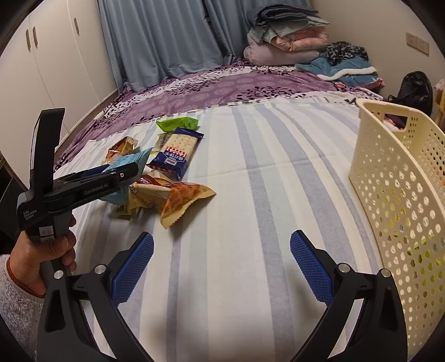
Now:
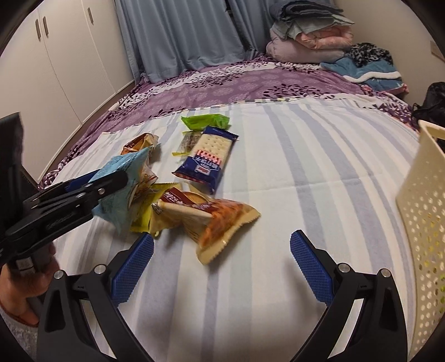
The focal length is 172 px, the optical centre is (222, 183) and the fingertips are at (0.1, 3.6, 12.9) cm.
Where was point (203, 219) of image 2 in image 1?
[165, 193]
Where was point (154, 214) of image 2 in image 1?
[131, 194]
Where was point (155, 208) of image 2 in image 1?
[131, 189]
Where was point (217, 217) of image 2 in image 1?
[175, 191]
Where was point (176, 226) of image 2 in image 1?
[150, 206]
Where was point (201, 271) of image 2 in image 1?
[167, 239]
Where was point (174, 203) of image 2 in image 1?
[145, 184]
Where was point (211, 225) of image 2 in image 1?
[170, 197]
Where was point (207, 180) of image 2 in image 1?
[174, 169]
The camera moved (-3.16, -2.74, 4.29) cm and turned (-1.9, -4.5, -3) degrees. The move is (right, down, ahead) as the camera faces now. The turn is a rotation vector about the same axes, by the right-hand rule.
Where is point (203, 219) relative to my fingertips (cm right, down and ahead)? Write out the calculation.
Match in image 1: (165, 193)
Lens distortion: small
Corrected for the turn = (165, 193) rotated by (1.9, 4.5, 3) degrees = (179, 185)
Shift in y = 185 - 219 = -34 px
Pixels from centre = 185 - 183 = 2 px
Depth = (focal length × move down - pixels from centre × move ahead) / shift = (172 × (-2.74) - 2 × 4.29) / (-34) = (-471.28 - 8.58) / (-34) = -479.86 / (-34) = 14.1 cm
Right of the camera = (x - centre x) × depth / focal length = (203 - 222) × 14.1 / 172 = -1.6 cm
Down from the camera = (y - centre y) × depth / focal length = (219 - 183) × 14.1 / 172 = 3.0 cm
Offset = (right, down, depth) - fingertips = (-1.6, 3.0, 14.1) - (0.1, 3.6, 12.9) = (-1.7, -0.6, 1.2) cm
Between the fingers? maybe
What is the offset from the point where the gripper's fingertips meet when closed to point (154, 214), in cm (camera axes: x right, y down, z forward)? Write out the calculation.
Match in image 1: (131, 194)
Lens distortion: significant, but it mostly cancels in the depth
Corrected for the turn = (131, 194) rotated by (1.9, 4.5, 3) degrees = (147, 184)
Shift in y = 184 - 214 = -30 px
Pixels from centre = 184 - 183 = 1 px
Depth = (focal length × move down - pixels from centre × move ahead) / shift = (172 × (-2.74) - 1 × 4.29) / (-30) = (-471.28 - 4.29) / (-30) = -475.57 / (-30) = 15.9 cm
Right of the camera ≈ -6.6 cm
Down from the camera ≈ 3.1 cm
Offset = (right, down, depth) - fingertips = (-6.6, 3.1, 15.9) - (0.1, 3.6, 12.9) = (-6.7, -0.5, 3.0) cm
Between the fingers? no
